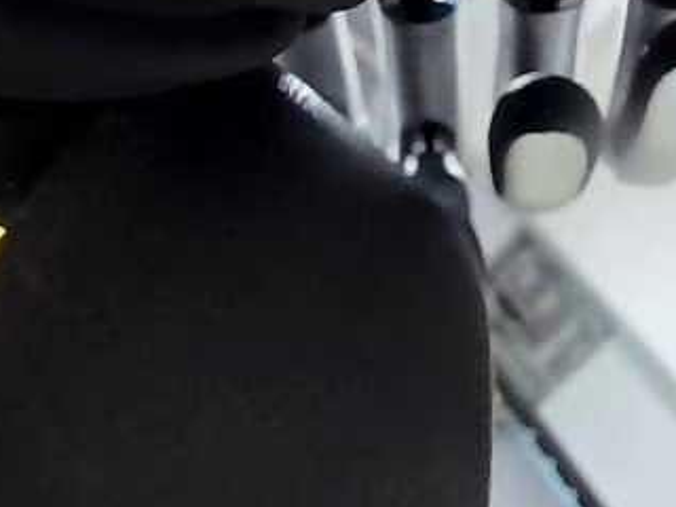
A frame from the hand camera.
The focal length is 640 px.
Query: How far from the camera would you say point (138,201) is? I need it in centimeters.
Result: 7.5 cm.
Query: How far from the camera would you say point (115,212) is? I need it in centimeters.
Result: 7.4 cm.
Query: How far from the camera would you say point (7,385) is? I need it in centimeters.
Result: 6.9 cm.
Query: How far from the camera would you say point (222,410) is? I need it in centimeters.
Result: 7.0 cm.
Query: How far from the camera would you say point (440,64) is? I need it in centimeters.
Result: 13.0 cm.
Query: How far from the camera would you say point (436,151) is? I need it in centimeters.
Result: 14.0 cm.
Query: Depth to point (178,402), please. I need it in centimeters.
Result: 6.8 cm.
